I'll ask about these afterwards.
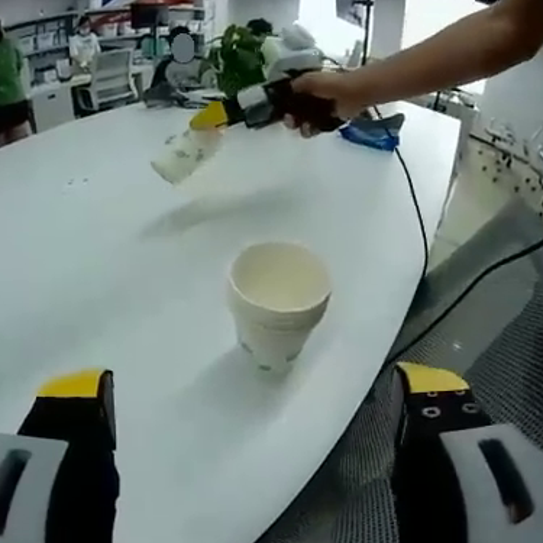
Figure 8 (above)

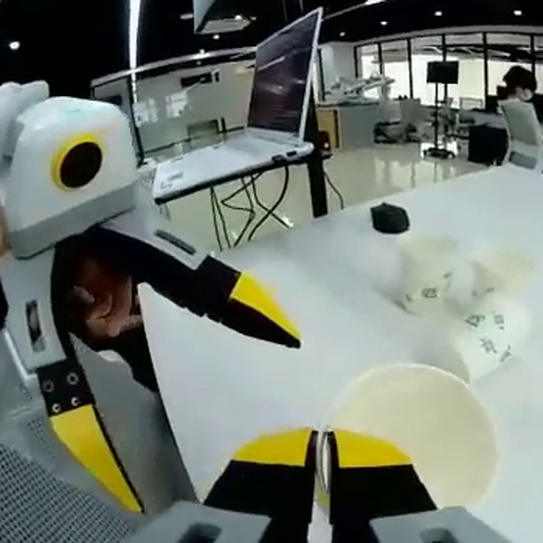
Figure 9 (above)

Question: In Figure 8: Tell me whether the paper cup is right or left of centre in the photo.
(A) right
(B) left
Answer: B

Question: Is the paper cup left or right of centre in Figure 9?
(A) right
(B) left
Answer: A

